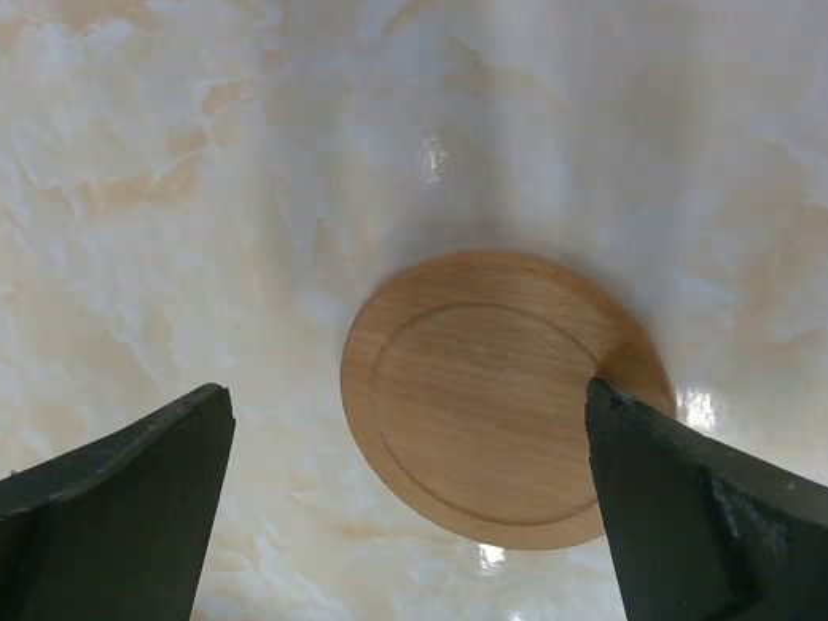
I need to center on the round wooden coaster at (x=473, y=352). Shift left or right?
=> Right.
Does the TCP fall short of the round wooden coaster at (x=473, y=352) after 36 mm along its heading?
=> No.
